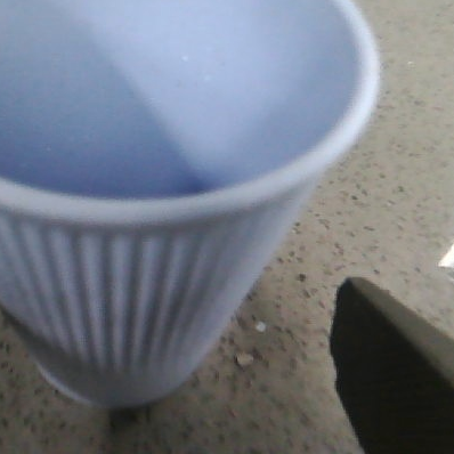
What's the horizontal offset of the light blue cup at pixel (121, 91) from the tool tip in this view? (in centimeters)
1.1 cm to the left
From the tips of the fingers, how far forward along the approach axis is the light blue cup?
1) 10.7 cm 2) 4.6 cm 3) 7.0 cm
2
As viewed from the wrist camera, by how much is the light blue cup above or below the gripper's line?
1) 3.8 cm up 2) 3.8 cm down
1
